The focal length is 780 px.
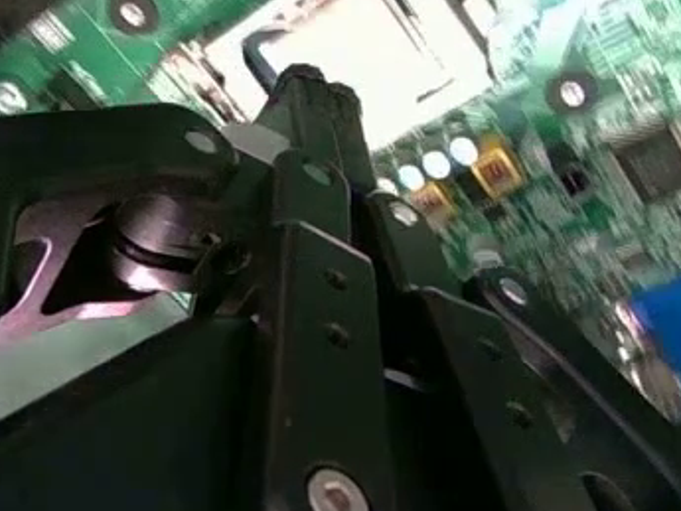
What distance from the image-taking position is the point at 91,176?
9.3 cm

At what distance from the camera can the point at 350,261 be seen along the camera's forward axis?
0.328 feet

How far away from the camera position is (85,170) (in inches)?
3.65

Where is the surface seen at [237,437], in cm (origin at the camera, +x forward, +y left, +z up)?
(7.5, 1.0, -1.7)

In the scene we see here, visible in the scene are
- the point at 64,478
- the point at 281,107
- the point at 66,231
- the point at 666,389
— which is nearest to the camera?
the point at 64,478

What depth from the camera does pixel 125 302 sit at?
108 millimetres

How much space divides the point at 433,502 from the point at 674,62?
5.60 inches

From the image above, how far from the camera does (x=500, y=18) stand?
18.0 centimetres

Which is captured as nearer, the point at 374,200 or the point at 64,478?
the point at 64,478

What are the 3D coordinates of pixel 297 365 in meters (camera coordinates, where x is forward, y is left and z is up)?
(0.078, 0.004, -0.011)

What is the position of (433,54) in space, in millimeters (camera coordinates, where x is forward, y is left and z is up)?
(179, -21, 46)

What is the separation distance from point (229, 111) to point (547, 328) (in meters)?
0.10

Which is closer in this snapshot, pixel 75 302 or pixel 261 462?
pixel 261 462

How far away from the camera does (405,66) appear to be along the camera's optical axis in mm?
180

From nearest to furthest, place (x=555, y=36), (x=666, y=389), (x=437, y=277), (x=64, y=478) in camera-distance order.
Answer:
(x=64, y=478), (x=437, y=277), (x=555, y=36), (x=666, y=389)

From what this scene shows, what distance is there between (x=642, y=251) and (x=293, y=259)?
15.4 centimetres

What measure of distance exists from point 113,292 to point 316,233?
0.102ft

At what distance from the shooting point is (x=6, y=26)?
177mm

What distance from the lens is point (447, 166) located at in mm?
196

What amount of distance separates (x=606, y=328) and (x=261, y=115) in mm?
131

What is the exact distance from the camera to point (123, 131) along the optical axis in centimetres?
10.3

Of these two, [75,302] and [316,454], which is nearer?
[316,454]

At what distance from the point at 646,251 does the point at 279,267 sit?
157 mm
